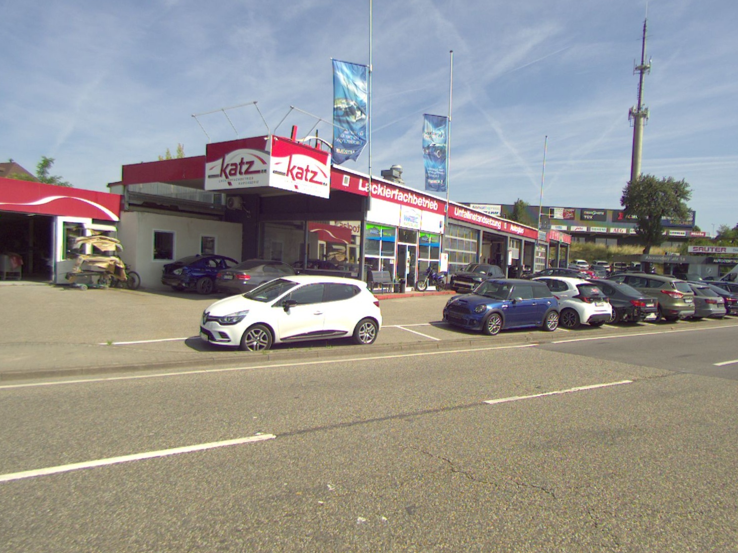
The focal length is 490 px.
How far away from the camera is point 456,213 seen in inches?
1094

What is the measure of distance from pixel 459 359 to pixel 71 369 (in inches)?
258

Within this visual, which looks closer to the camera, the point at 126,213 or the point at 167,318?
the point at 167,318

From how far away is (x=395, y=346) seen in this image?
10604 mm

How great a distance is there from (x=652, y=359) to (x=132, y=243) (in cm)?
1725

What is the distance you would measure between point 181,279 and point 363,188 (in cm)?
766

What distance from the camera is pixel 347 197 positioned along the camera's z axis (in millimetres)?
20153

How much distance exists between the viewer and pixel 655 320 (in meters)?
17.4

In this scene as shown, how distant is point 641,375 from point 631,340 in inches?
181

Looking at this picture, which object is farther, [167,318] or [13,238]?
[13,238]

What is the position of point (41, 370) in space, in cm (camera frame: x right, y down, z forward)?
(-482, 134, 711)

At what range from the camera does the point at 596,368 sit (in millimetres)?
8786

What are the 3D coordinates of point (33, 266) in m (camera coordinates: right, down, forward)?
(-17.10, -0.49, 24.68)

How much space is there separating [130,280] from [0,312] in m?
7.06

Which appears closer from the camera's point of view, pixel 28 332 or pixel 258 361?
pixel 258 361

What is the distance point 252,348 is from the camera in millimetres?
9432

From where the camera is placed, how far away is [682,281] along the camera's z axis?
19162 millimetres

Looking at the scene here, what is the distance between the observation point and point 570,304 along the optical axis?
1571 centimetres

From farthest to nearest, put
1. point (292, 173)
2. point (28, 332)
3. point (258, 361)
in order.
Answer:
point (292, 173), point (28, 332), point (258, 361)

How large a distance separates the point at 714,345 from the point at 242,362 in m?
11.0

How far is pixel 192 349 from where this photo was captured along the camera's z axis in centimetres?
970

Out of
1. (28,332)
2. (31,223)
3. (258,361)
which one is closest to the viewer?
(258,361)

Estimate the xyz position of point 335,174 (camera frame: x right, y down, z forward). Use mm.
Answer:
(-1222, -3563, 17971)
